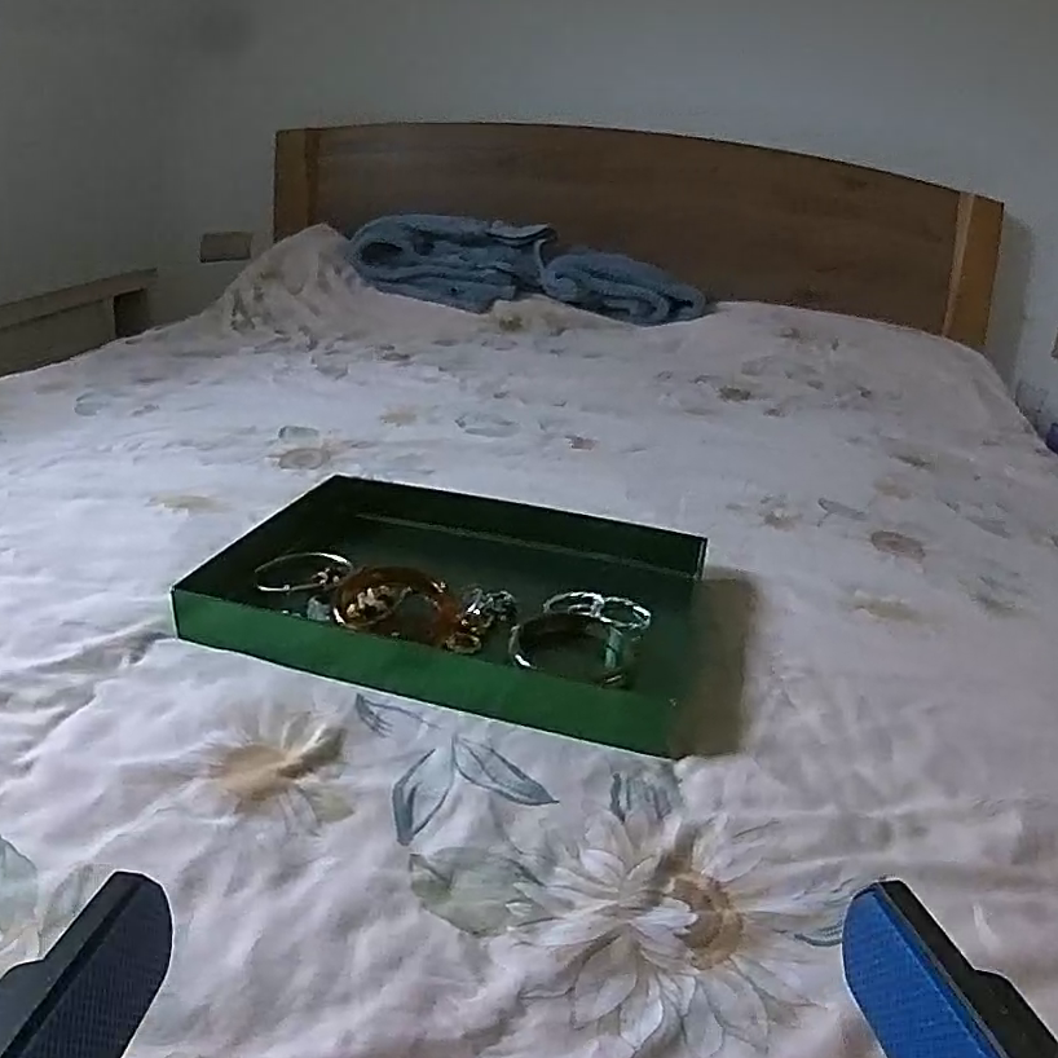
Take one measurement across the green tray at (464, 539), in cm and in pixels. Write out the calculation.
True size ≈ 31.3 cm
Edge pixels: (228, 547), (695, 650)
Apparent size = √((695 − 228)² + (650 − 547)²) = 478 px
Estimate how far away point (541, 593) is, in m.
0.538
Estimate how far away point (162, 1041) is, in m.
0.234
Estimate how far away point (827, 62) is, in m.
1.451
